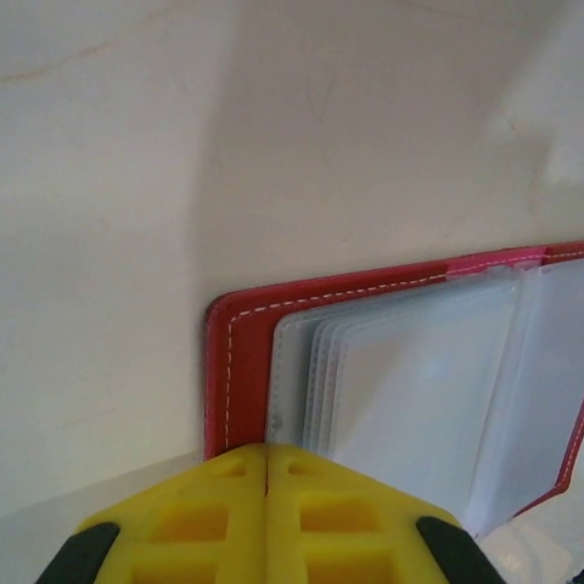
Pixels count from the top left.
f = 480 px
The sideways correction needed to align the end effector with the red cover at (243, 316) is 4 millimetres left.
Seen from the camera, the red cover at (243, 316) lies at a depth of 81 millimetres.
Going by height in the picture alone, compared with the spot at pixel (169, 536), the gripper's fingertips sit higher.
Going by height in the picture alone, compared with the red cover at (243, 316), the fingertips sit lower.
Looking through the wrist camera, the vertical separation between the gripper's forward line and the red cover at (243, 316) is 33 millimetres up.
